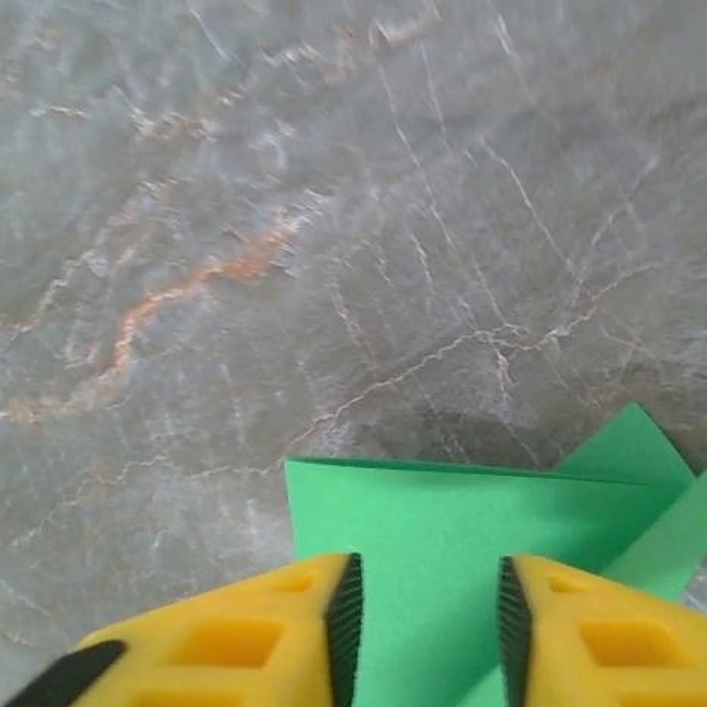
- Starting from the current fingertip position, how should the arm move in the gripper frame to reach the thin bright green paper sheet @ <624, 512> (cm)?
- right 3.4 centimetres / up 0.1 centimetres / forward 1.4 centimetres
